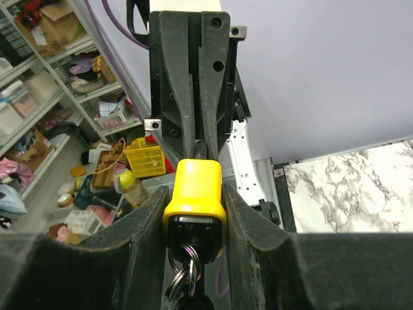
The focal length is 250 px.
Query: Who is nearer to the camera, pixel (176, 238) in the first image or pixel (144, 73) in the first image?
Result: Pixel (176, 238) in the first image.
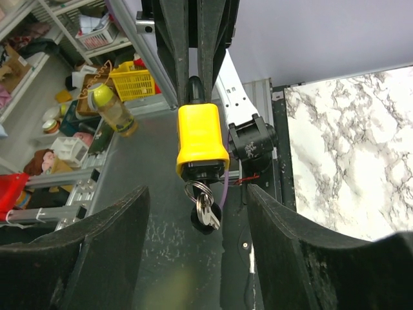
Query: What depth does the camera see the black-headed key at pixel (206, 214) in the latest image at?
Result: 14.7 centimeters.
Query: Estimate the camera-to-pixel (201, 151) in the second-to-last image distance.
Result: 15.3 centimeters.
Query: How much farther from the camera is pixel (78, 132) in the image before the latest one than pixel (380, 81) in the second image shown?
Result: 175.1 centimeters.
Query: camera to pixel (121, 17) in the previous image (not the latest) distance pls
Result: 57.4 centimeters.
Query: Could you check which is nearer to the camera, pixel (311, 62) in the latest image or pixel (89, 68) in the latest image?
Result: Pixel (311, 62) in the latest image.
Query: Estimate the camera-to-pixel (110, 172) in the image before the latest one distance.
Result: 205.6 centimeters.
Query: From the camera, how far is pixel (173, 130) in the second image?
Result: 74.4 centimeters.
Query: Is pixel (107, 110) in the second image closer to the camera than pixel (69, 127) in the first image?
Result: Yep.
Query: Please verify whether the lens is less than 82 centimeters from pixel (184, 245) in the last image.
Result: Yep.
